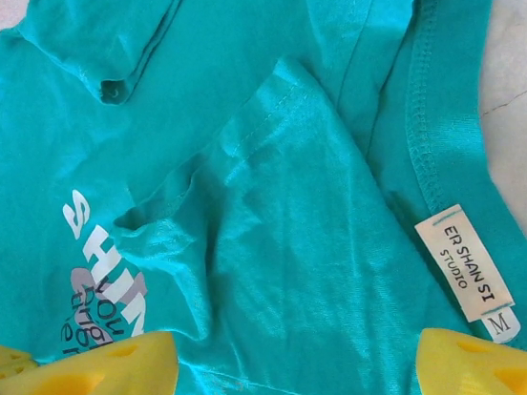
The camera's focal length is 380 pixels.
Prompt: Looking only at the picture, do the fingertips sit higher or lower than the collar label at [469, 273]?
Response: lower

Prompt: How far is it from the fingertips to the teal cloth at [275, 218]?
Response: 7.9 centimeters

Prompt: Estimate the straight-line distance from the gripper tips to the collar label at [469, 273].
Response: 6.9 centimeters

